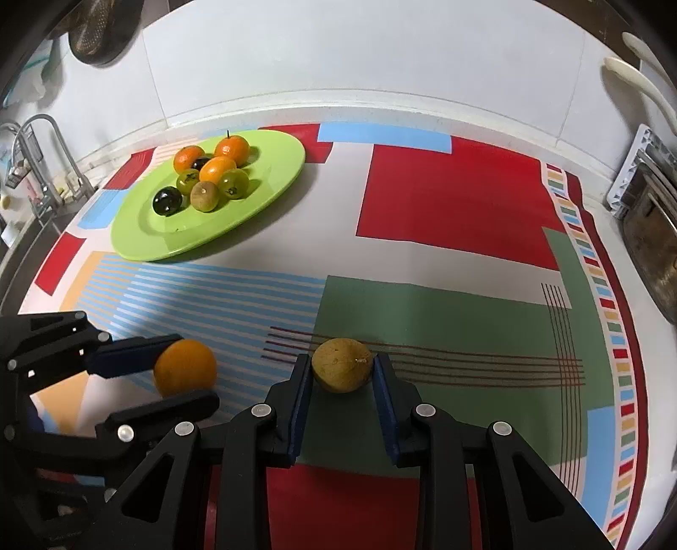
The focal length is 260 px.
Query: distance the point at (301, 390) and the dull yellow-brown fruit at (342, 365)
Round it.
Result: 2 cm
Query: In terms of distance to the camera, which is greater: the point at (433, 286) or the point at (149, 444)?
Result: The point at (433, 286)
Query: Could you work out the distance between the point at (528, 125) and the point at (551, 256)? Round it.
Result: 19 cm
